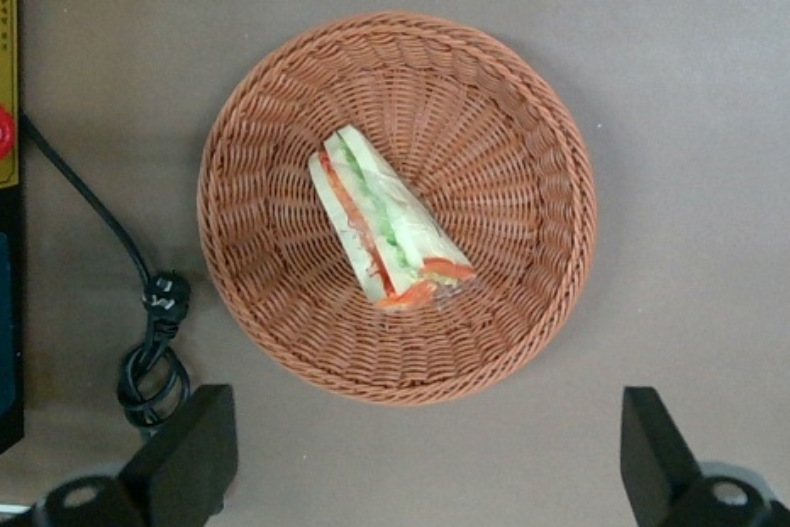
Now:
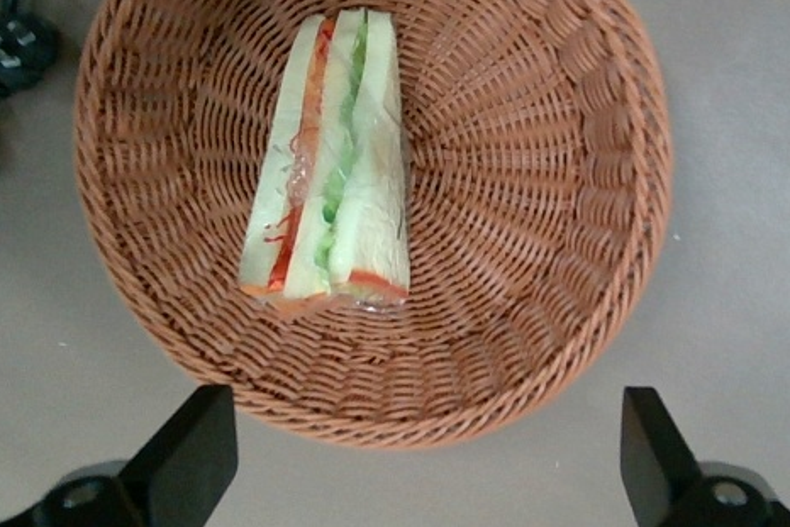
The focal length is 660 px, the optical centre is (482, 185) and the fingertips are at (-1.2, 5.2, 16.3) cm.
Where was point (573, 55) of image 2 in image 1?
[504, 100]
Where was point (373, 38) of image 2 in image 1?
[351, 143]
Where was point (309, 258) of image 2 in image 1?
[397, 267]
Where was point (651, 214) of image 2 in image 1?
[581, 181]
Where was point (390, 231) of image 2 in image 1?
[432, 232]
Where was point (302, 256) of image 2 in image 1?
[393, 270]
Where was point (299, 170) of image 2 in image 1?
[362, 233]
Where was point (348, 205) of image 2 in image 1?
[398, 231]
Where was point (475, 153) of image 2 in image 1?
[464, 179]
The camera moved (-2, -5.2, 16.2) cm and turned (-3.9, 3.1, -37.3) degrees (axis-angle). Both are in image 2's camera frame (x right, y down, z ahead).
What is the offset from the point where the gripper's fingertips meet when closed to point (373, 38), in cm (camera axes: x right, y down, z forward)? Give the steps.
Same point in image 1: (351, 143)
Lens distortion: small
Corrected for the turn = (351, 143) rotated by (3.9, -3.1, 37.3) degrees = (382, 16)
Disparity in y = 16 - 38 = -22 px
Pixels from centre = 16 - 185 = -169 px
Depth = (focal length * move down - pixels from centre * move ahead) / disparity = (660 * (-5.2) - (-169) * 16.2) / (-22) = (-3432 - (-2737.8)) / (-22) = -694.2 / (-22) = 31.6 cm
Right of the camera = (x - centre x) * depth / focal length = (373 - 482) * 31.6 / 660 = -5.2 cm
Down from the camera = (y - centre y) * depth / focal length = (38 - 185) * 31.6 / 660 = -7.0 cm
Offset = (right, down, depth) - fingertips = (-5.2, -7.0, 31.6) - (-1.2, 5.2, 16.3) = (-4.0, -12.2, 15.3) cm
Between the fingers? no
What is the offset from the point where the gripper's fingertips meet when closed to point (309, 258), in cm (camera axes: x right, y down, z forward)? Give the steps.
Same point in image 1: (397, 267)
Lens distortion: small
Corrected for the turn = (397, 267) rotated by (3.9, -3.1, 37.3) degrees = (345, 146)
Disparity in y = 146 - 258 = -112 px
Pixels from centre = 146 - 185 = -39 px
Depth = (focal length * move down - pixels from centre * move ahead) / disparity = (660 * (-5.2) - (-39) * 16.2) / (-112) = (-3432 - (-631.8)) / (-112) = -2800.2 / (-112) = 25.0 cm
Right of the camera = (x - centre x) * depth / focal length = (309 - 482) * 25.0 / 660 = -6.6 cm
Down from the camera = (y - centre y) * depth / focal length = (258 - 185) * 25.0 / 660 = 2.8 cm
Offset = (right, down, depth) - fingertips = (-6.6, 2.8, 25.0) - (-1.2, 5.2, 16.3) = (-5.4, -2.4, 8.7) cm
Between the fingers? no
